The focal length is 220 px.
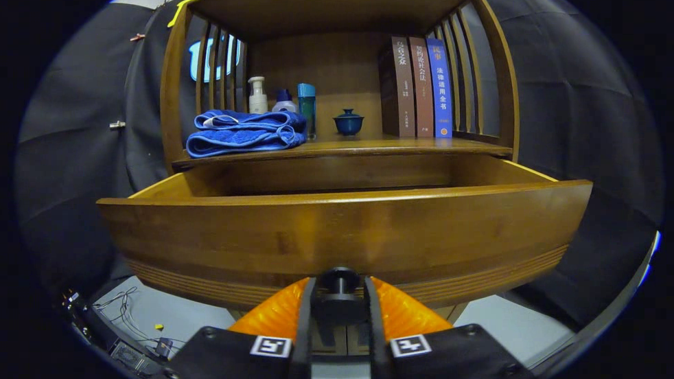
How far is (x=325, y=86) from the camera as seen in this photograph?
55.6 centimetres

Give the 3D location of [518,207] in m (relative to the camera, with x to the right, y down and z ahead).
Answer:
(0.139, 0.016, 0.131)

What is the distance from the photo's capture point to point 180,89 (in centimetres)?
78.4

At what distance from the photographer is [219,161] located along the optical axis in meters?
0.283

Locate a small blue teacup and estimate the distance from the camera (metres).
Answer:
[349, 121], 0.476 metres

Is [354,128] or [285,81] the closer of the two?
[354,128]

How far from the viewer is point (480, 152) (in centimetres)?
26.2

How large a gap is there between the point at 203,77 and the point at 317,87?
1.028 ft

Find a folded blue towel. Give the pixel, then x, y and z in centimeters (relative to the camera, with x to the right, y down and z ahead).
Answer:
(244,132), at (-13.3, -9.4, 29.4)

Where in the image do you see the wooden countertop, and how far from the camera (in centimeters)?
[370,147], 27.4 centimeters

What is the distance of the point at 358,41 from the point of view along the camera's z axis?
502 mm

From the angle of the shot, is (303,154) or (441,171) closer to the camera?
(303,154)

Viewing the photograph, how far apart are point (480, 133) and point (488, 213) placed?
11.86 inches

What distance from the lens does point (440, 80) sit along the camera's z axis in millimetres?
382

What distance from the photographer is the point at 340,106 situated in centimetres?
57.3

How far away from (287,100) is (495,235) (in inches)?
19.57

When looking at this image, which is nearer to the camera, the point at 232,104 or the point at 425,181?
the point at 425,181

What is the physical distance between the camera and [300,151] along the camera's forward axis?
275 millimetres

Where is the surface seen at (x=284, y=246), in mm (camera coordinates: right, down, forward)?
(-35, 43, 143)

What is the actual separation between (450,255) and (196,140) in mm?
355
